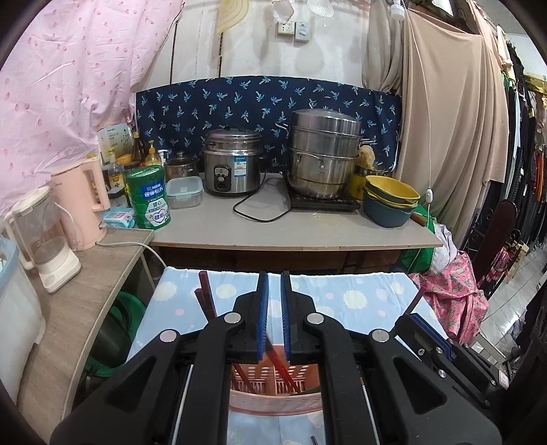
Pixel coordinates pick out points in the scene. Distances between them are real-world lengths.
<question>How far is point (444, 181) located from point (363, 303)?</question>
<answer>1051 mm</answer>
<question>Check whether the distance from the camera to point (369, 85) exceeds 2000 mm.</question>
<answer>nope</answer>
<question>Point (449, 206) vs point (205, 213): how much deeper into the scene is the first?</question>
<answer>260 mm</answer>
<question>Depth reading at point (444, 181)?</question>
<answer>943 mm</answer>
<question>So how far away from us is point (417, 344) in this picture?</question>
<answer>106 mm</answer>
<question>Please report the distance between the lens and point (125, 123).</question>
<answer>825 mm</answer>
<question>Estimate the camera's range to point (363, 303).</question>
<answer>442 mm</answer>
